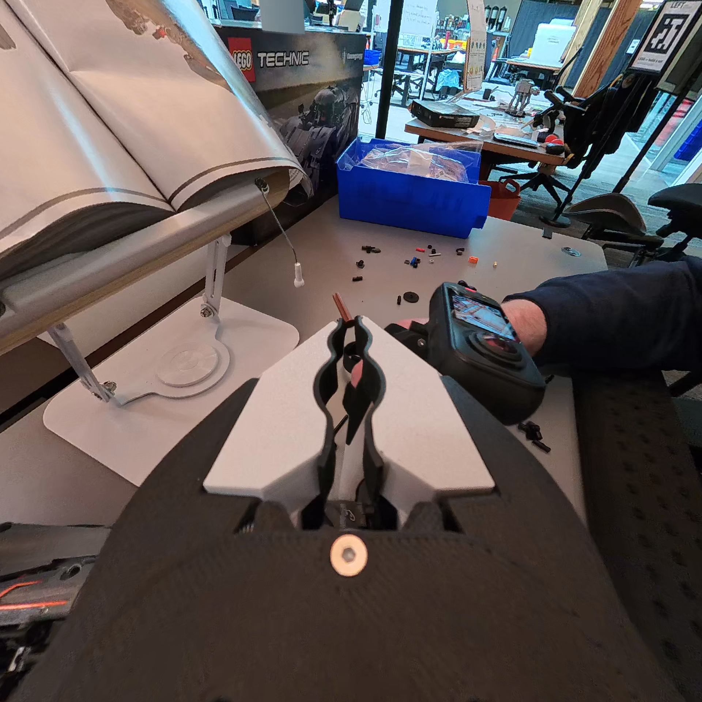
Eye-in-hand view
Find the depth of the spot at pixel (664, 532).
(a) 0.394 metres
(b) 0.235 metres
b
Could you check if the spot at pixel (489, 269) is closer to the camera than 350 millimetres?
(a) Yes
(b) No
b
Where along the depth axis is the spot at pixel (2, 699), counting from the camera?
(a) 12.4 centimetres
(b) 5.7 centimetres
a
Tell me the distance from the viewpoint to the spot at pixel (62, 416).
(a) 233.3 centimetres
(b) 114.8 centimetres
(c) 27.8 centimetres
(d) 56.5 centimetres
c
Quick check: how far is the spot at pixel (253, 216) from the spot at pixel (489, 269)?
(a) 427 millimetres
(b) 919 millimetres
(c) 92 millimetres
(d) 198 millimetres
a
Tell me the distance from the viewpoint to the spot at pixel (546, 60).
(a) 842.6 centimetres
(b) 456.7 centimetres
b
